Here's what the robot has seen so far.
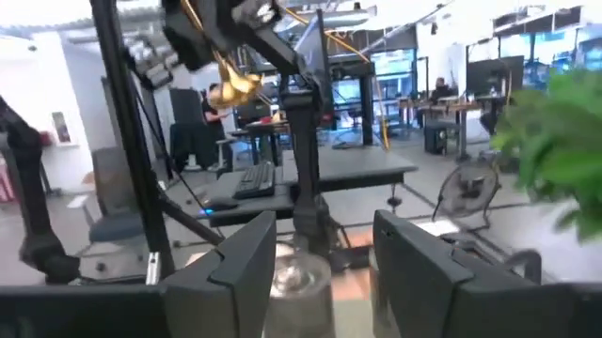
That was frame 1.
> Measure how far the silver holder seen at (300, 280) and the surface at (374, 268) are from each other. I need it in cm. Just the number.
7.3
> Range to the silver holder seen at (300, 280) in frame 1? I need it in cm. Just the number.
28.9
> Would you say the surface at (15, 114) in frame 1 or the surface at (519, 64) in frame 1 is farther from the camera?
surface at (519, 64) in frame 1
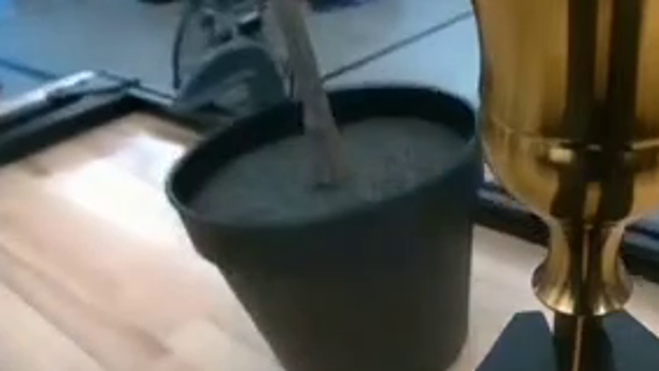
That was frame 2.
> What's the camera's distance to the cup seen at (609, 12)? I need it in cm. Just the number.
7.2
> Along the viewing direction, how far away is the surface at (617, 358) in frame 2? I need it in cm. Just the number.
8.2
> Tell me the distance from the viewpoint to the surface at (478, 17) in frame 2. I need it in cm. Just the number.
8.4
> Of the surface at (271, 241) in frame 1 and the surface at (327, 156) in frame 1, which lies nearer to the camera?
surface at (271, 241) in frame 1
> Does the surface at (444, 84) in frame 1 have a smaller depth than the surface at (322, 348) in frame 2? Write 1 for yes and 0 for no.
0
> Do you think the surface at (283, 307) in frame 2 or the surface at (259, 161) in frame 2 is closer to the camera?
surface at (283, 307) in frame 2
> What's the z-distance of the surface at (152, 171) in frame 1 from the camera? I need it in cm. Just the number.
64.0
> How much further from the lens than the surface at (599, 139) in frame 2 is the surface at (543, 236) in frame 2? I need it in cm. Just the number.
28.5
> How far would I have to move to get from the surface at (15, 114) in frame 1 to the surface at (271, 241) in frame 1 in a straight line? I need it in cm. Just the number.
75.9
